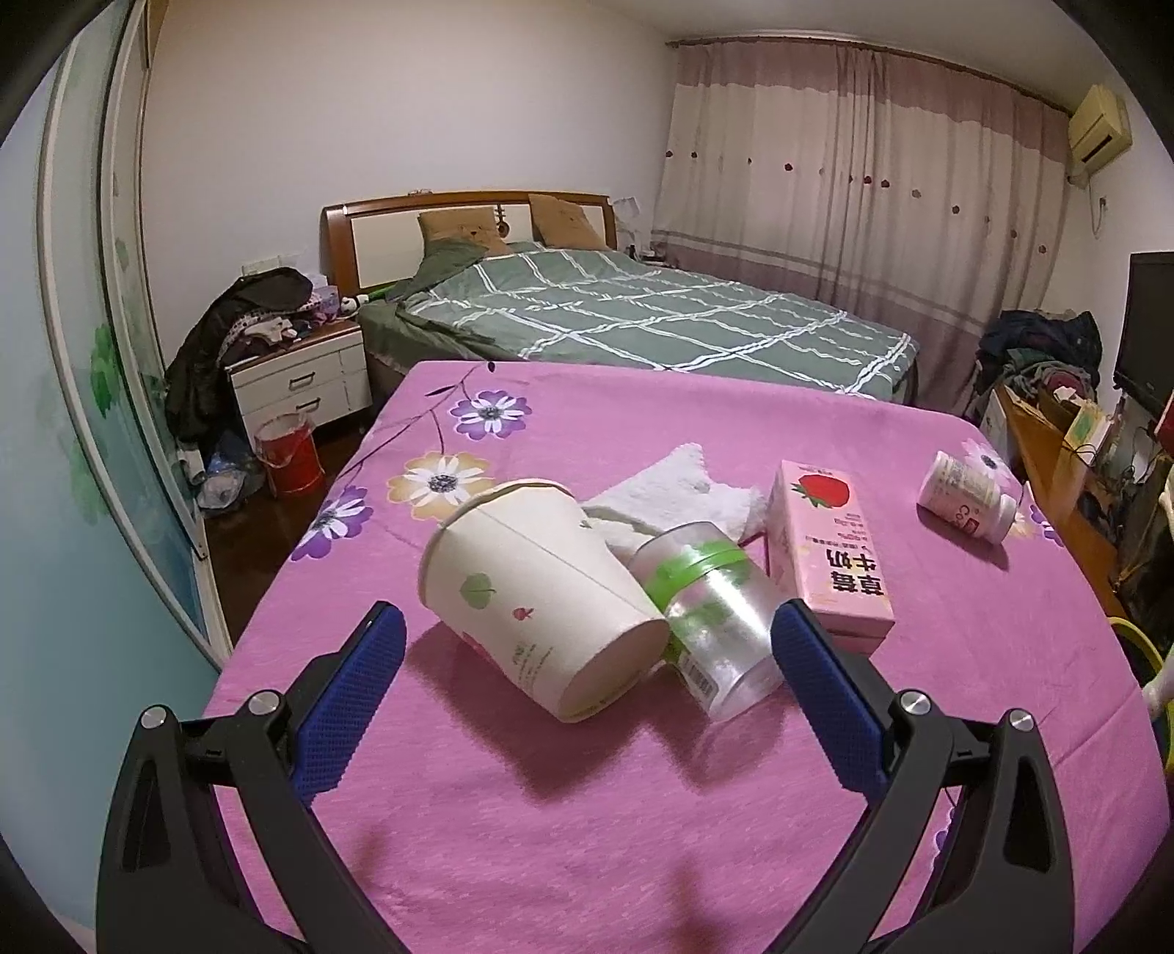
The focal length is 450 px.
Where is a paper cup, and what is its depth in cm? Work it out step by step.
Pixel: (515, 571)
Opposite edges: (483, 654), (603, 542)
Size in pixels = √((603 - 483)² + (654 - 542)²) = 164 px
Real size ≈ 6.3 cm
Depth = focal length × real size / size in pixels = 450 × 6.3 / 164 = 17.3 cm
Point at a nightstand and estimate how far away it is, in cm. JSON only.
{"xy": [320, 376], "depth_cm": 155.2}
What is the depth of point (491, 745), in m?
0.15
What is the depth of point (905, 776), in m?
0.04
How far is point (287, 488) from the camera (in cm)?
143.3
